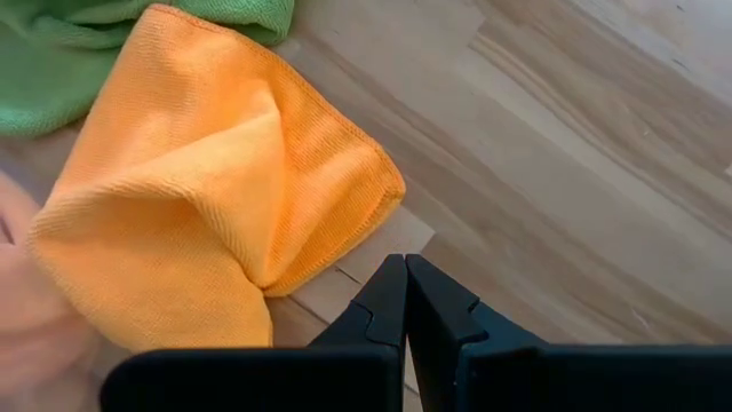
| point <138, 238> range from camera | 169mm |
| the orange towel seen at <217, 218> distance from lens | 168mm |
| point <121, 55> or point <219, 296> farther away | Point <121, 55> |
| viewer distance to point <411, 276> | 89mm |
